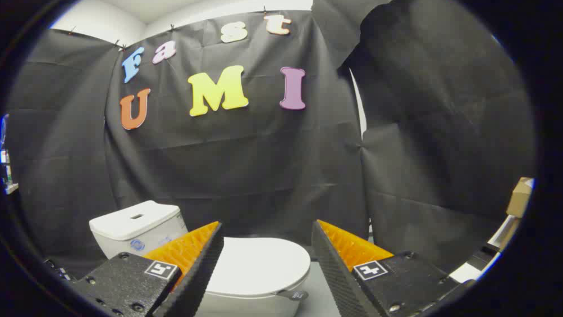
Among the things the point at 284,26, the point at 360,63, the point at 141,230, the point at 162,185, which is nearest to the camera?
the point at 141,230

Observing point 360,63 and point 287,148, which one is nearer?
point 360,63

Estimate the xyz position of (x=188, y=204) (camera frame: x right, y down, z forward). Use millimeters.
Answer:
(-670, 388, 1151)

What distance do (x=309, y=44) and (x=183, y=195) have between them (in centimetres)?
149.2

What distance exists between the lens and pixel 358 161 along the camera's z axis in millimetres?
985

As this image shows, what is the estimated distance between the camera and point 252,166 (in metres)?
1.118

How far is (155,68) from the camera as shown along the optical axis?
1010 millimetres

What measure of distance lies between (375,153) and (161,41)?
1932mm

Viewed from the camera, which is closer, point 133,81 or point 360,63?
point 360,63

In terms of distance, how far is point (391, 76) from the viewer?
1.958 ft

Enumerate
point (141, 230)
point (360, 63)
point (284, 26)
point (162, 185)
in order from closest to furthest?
point (141, 230)
point (360, 63)
point (284, 26)
point (162, 185)

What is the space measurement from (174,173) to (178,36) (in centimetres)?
132.7

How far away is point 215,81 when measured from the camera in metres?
1.017

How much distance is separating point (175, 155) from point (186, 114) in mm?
330

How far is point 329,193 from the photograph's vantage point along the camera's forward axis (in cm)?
111.1

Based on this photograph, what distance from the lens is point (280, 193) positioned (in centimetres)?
114.8

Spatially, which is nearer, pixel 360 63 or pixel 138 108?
pixel 360 63

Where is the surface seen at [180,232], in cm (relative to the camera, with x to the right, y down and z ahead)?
(-40.4, 35.2, 59.1)

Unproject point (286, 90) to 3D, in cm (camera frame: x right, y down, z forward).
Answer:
(3.5, -47.2, 102.4)

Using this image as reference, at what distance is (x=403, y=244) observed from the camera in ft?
1.879

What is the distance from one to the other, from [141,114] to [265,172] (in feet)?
3.617

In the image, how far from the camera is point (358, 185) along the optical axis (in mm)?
1002

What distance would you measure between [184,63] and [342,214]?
1.649 metres
